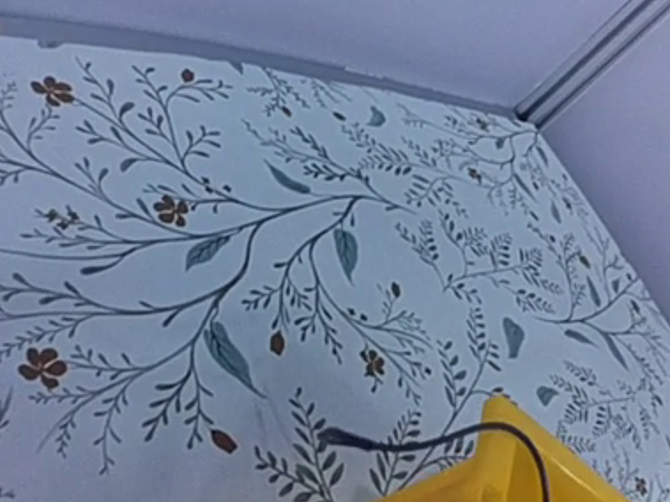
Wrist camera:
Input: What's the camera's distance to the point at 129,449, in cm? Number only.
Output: 17
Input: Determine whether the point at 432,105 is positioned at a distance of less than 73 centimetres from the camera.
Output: Yes.
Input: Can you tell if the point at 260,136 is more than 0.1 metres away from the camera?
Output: Yes.
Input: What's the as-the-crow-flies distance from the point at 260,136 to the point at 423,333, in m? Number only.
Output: 0.13
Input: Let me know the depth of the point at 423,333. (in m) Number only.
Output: 0.29
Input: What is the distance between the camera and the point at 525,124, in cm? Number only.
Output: 58
